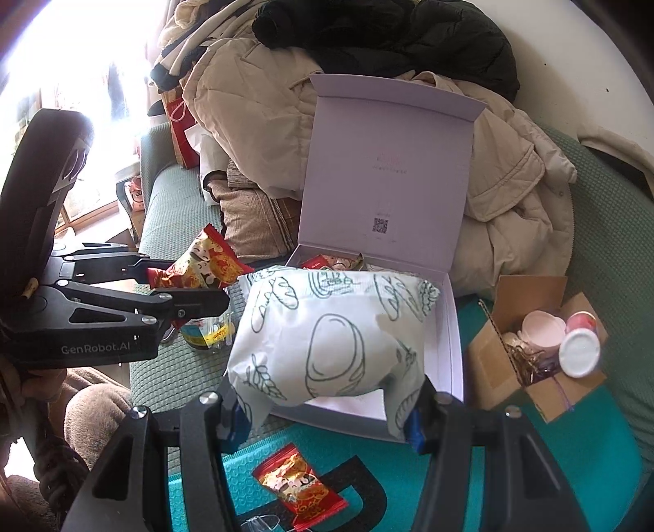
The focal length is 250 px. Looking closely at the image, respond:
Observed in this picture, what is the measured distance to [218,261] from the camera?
0.531 ft

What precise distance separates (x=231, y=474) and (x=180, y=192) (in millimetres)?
726

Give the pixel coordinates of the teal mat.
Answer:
(572, 470)

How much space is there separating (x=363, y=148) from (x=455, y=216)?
154 mm

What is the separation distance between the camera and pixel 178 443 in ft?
0.201

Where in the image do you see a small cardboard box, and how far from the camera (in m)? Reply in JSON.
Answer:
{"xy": [502, 368], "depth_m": 0.182}

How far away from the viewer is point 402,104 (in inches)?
10.47

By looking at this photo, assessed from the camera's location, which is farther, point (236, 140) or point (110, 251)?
point (236, 140)

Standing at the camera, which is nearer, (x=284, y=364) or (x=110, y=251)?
(x=284, y=364)

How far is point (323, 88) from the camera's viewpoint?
26.3 cm

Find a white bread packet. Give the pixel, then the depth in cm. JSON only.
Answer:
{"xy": [331, 335], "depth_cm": 7.6}

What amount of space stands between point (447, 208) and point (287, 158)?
0.228 metres

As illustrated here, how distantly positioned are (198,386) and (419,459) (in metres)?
0.258

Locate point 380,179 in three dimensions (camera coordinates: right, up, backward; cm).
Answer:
(7.4, 13.7, -30.7)

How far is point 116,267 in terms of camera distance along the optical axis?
13.2 cm

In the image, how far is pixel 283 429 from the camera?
22.5 cm

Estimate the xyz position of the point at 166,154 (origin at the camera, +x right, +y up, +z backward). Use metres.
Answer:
(-0.670, 0.543, -0.808)

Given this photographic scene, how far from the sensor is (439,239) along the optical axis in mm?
314

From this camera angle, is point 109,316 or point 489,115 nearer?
point 109,316

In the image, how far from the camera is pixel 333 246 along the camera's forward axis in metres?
0.350
